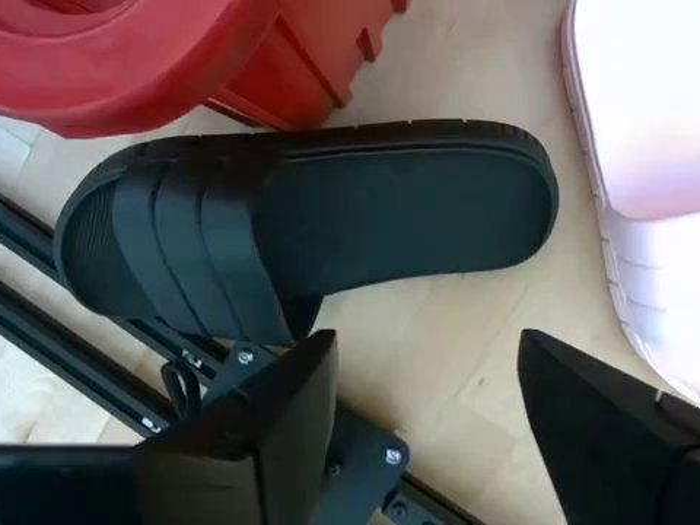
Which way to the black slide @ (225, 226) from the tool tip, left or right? left
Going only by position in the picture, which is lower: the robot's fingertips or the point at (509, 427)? the point at (509, 427)
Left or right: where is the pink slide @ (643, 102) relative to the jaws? right
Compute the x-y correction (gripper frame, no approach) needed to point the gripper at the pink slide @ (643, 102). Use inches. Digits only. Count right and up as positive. (4.9, 2.1)
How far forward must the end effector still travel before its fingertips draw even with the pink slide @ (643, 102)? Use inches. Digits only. 5.9
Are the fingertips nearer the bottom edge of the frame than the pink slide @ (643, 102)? yes
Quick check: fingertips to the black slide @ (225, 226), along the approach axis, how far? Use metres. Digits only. 0.090
